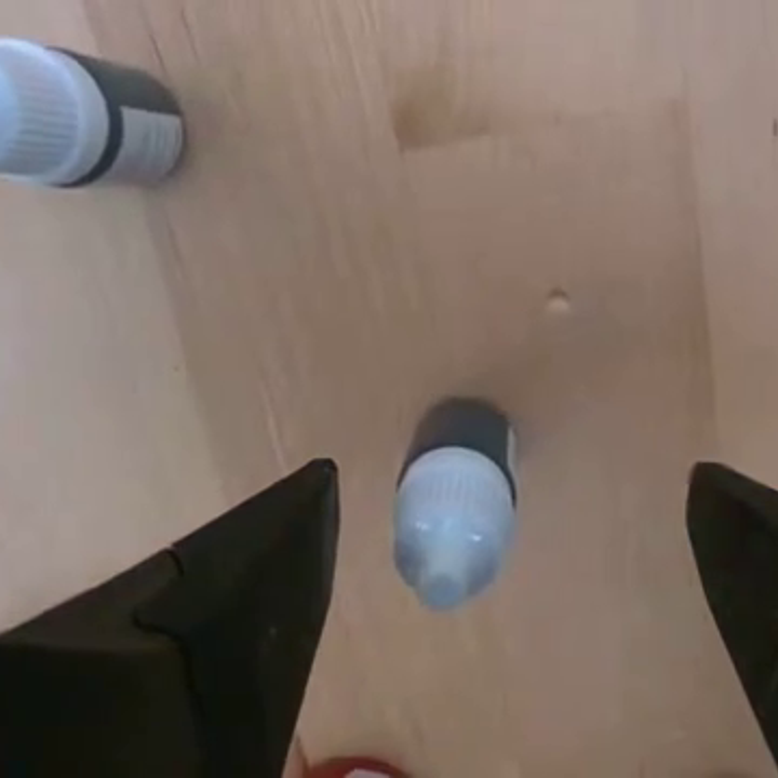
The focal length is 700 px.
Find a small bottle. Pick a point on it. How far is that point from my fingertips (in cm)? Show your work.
Where the fingertips would meet: at (527, 511), depth ≈ 10.9 cm
Small bottle: at (29, 111), depth ≈ 8.2 cm
Forward = object depth - fingertip depth = 8.2 - 10.9 = -2.7 cm
Right of the fingertips ≈ -6.1 cm
Down from the fingertips ≈ -5.2 cm
Distance = √(forward² + right² + down²) = √((-2.7)² + (-6.1)² + (-5.2)²) = 8.5 cm
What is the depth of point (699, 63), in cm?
11.0
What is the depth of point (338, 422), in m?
0.131
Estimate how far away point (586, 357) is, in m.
0.125
